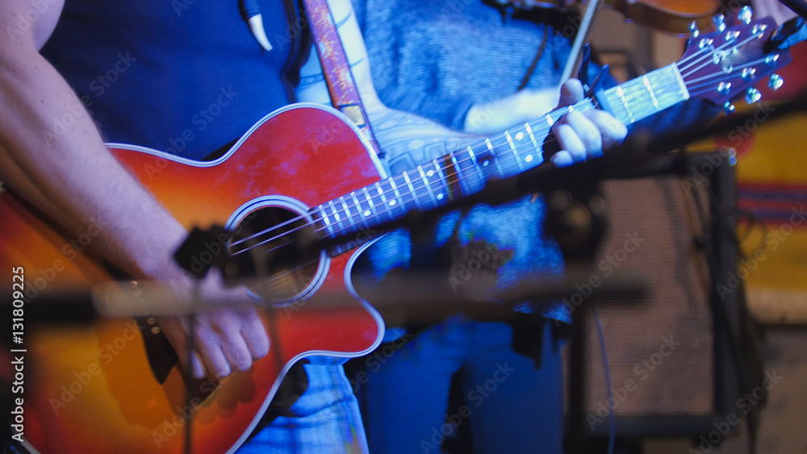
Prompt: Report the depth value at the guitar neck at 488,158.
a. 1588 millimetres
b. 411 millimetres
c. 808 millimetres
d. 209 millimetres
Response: c

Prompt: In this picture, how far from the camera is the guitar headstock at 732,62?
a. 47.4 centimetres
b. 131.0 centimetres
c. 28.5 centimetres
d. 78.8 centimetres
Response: d

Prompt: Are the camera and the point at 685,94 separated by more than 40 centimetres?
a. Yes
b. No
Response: a

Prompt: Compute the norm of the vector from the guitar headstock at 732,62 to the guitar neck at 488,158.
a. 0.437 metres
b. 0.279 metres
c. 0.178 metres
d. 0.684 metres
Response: b

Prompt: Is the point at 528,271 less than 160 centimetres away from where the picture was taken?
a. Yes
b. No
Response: a

